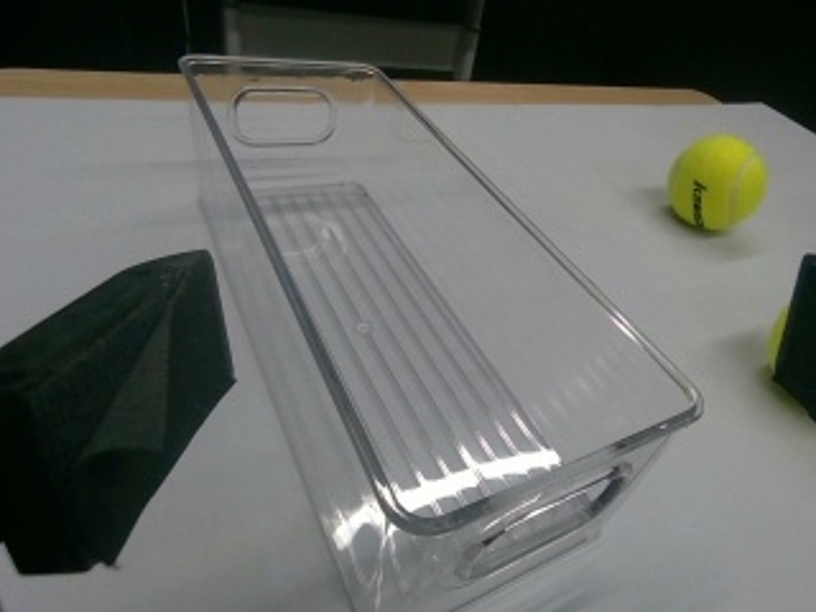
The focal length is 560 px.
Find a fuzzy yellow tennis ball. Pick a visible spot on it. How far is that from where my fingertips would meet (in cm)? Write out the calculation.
Where the fingertips would meet: at (501, 282), depth ≈ 10.8 cm
Fuzzy yellow tennis ball: at (717, 174), depth ≈ 37.3 cm
Ahead = object depth − fingertip depth = 37.3 − 10.8 = 26.5 cm
Right of the fingertips ≈ 15.8 cm
Down from the fingertips ≈ -8.5 cm
Distance = √(ahead² + right² + down²) = √(26.5² + 15.8² + (-8.5)²) = 32.0 cm
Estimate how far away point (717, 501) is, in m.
0.23
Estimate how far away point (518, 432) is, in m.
0.23
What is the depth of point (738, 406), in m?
0.28
